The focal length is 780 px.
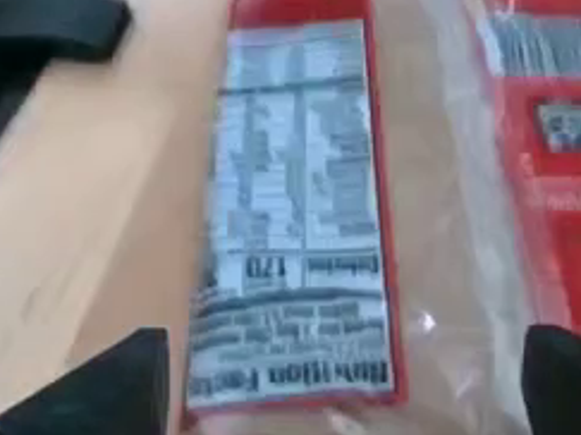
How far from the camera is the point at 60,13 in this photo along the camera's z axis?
0.223m

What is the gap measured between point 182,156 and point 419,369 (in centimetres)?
8.3

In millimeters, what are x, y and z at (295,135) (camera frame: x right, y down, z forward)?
(1, -18, 173)

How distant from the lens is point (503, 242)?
0.494 ft

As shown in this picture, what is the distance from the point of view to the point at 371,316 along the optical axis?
0.458 feet

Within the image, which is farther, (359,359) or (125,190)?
(125,190)

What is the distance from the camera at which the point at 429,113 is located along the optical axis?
0.176 m

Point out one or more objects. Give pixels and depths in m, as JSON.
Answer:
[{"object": "print-side bag", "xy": [443, 199], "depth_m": 0.158}]

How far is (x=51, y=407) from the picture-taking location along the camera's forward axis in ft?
0.252

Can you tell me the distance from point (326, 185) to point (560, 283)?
0.164ft

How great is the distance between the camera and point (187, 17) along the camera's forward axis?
22.7 centimetres

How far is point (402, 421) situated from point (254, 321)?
3.2cm

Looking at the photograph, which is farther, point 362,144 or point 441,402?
point 362,144

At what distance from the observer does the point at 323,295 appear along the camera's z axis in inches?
5.66

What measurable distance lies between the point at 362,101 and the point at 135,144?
0.057 meters

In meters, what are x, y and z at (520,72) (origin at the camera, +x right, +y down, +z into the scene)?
(0.054, -0.034, 0.184)

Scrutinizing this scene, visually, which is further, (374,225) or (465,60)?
(465,60)

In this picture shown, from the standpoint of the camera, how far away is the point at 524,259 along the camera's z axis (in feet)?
0.485
